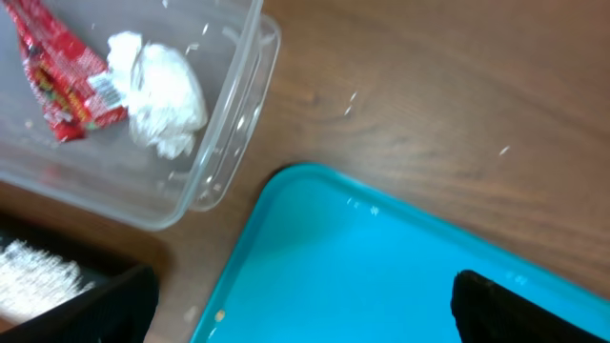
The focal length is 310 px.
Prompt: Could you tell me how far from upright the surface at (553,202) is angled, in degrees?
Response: 90

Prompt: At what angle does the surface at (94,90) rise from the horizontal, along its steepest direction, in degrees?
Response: 30

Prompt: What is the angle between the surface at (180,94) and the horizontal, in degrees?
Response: 17

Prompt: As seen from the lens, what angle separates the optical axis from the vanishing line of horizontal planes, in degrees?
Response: 87

